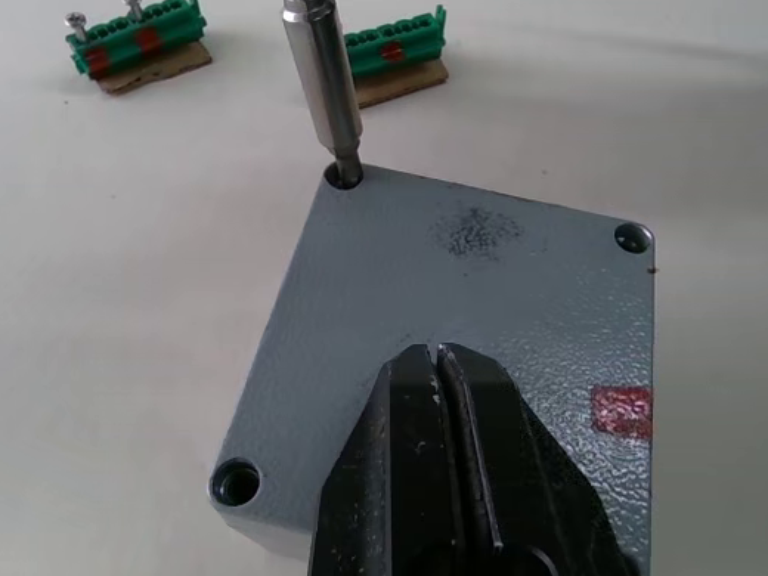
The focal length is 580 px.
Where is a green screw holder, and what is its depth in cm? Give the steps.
Pixel: (412, 40)
Edge pixels: (394, 23), (404, 63)
Size in the image = √((404 − 394)² + (63 − 23)²) = 41 px
True size ≈ 1.4 cm
Distance from the camera = focal length × true size ÷ size in the image = 580 × 1.4 ÷ 41 = 19.8 cm
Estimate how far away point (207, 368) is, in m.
0.161
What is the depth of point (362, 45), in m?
0.200
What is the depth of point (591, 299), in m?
0.113
